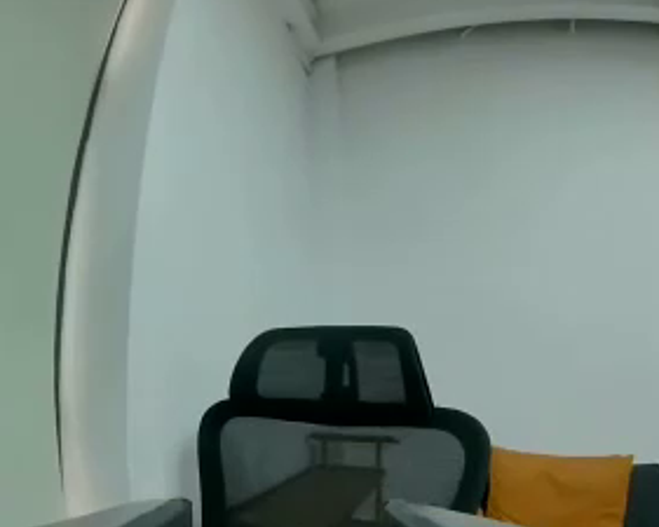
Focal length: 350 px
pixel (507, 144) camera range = 1.641 m
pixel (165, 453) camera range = 0.641 m
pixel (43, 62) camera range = 0.665 m
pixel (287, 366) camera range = 0.641 m
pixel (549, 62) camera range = 1.667 m
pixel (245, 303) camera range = 1.054 m
